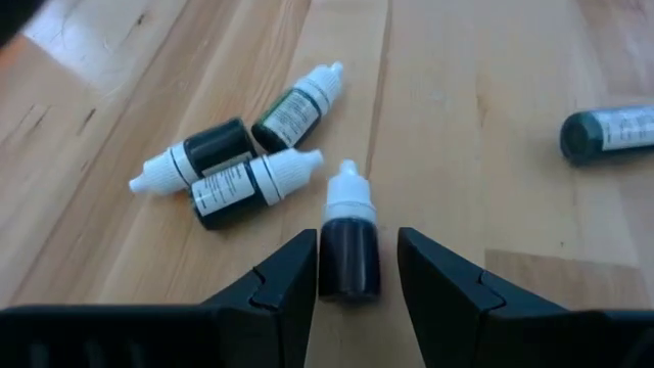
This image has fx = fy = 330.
When the dark vial at (609, 133) is pulled away from the small vial at (284, 126), which side of the dark vial at (609, 133) goes last, left or right?
Options: left | right
left
Horizontally in the camera view, the space between the dark vial at (609, 133) and the small vial at (284, 126) lies on which side of the small vial at (284, 126), right or left?
Options: right | left
right
With y measured downward from the top of the image, whose center has the higher y number, the dark vial at (609, 133) or the white cap at (348, 203)?
Options: the white cap | the dark vial
the white cap
